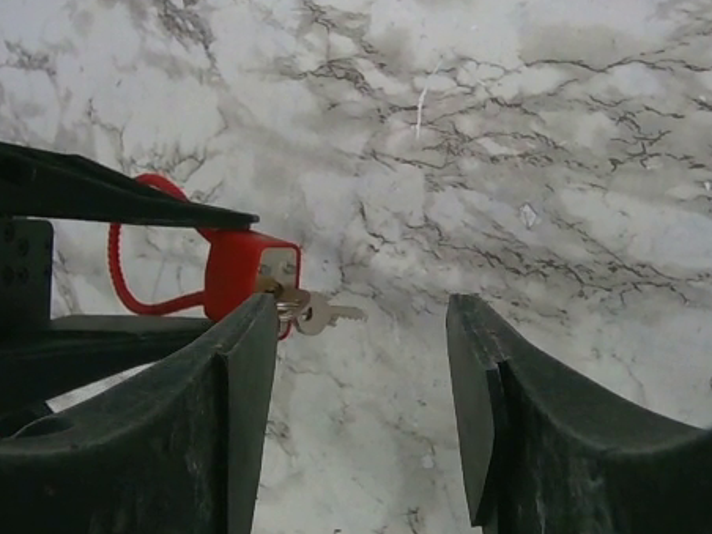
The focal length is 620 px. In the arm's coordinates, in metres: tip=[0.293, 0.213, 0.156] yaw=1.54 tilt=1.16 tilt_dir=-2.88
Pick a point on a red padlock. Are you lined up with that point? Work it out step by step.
Red padlock: at (249, 260)
Where the gripper would land, going straight down: (548, 321)
Gap right in the picture ~ -0.059 m
Gap up in the picture ~ 0.018 m
Picture right, in the arm's axes = (cos(yaw), sin(yaw)) = (cos(1.54), sin(1.54)) = (0.031, 1.000)
Picture up, in the arm's axes = (-sin(yaw), cos(yaw)) = (-1.000, 0.031)
Move = gap right * picture right + gap up * picture up = -0.059 * (0.031, 1.000) + 0.018 * (-1.000, 0.031) = (-0.020, -0.058) m
Target = tip + move = (0.293, 0.213) + (-0.020, -0.058) = (0.273, 0.155) m
Distance to move = sqrt((-0.020)**2 + (-0.058)**2) = 0.061 m
Lined up (within 0.02 m)? 0.061 >= 0.02, so no
